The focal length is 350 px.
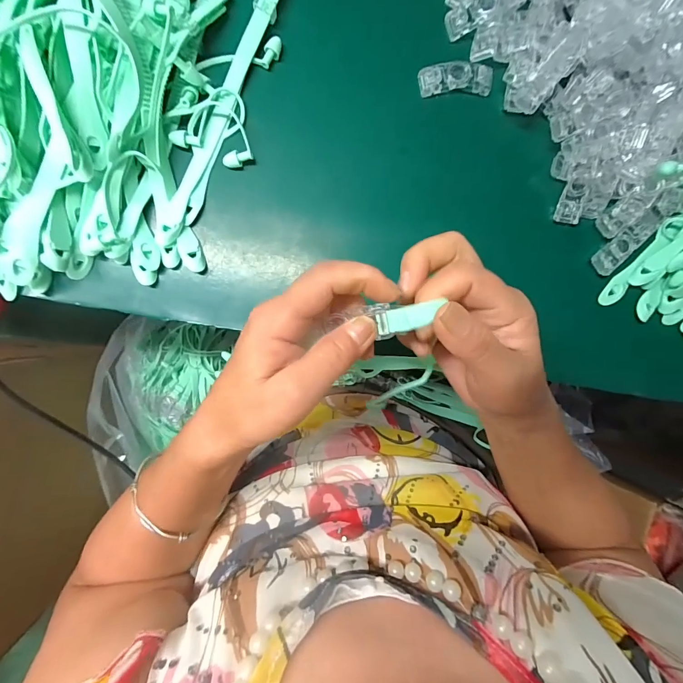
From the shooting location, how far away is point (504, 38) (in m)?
0.28

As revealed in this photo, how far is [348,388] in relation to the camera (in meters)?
0.41

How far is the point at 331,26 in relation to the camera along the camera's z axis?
28.5 cm

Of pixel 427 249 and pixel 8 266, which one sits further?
pixel 8 266

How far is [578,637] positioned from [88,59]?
0.43 metres

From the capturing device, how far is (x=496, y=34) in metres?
0.28

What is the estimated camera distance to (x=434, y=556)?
0.20 m

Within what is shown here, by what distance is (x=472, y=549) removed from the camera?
0.701 ft

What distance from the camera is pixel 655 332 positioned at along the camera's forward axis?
1.011 ft

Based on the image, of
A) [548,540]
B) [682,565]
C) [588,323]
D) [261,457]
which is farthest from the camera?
[682,565]

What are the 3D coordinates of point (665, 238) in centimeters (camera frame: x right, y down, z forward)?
(28.1, -8.9, 30.3)

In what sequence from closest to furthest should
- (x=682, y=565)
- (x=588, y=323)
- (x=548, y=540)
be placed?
(x=548, y=540)
(x=588, y=323)
(x=682, y=565)

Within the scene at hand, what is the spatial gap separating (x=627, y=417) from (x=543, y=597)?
1.10 metres

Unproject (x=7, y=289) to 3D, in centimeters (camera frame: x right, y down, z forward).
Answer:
(-25.6, -4.0, 26.8)

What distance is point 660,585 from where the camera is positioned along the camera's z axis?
0.22 m

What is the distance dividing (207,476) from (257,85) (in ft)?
0.96

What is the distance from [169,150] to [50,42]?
84 mm

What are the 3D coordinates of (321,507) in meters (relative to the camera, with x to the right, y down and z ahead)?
(-0.015, 0.123, 0.261)

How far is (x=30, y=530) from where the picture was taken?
1.636 ft

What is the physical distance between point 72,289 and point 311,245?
0.633 ft

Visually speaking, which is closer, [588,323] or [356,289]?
[356,289]

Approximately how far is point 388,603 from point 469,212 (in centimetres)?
32.7

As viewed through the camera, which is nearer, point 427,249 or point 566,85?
point 427,249
